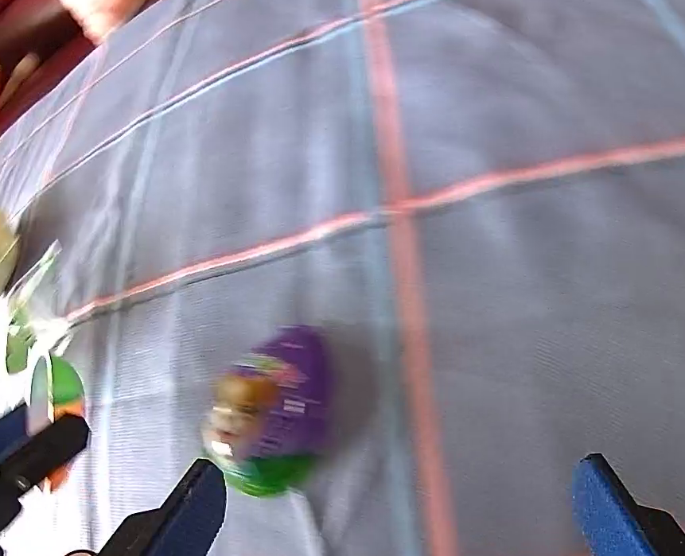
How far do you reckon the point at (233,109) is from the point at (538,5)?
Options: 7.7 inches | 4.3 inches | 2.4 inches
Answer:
7.7 inches
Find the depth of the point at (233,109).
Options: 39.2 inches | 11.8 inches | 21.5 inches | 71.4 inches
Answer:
11.8 inches
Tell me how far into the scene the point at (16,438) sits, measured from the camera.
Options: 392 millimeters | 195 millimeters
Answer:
195 millimeters
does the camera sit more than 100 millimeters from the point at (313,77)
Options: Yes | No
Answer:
Yes
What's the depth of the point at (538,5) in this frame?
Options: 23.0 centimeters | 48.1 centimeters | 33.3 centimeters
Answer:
23.0 centimeters
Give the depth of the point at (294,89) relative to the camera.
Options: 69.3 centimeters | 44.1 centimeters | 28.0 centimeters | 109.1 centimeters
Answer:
28.0 centimeters
